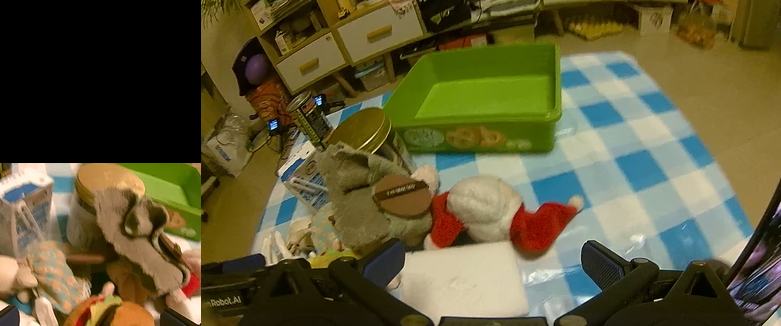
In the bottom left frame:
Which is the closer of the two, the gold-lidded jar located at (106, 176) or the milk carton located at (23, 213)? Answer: milk carton
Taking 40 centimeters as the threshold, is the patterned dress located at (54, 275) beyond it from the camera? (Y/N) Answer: N
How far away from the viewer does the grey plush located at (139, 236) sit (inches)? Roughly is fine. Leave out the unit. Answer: 9
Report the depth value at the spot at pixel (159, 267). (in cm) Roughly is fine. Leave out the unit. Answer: 20
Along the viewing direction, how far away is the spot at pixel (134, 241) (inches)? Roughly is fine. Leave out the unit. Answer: 8
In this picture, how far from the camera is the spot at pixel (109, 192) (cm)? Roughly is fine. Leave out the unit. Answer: 22
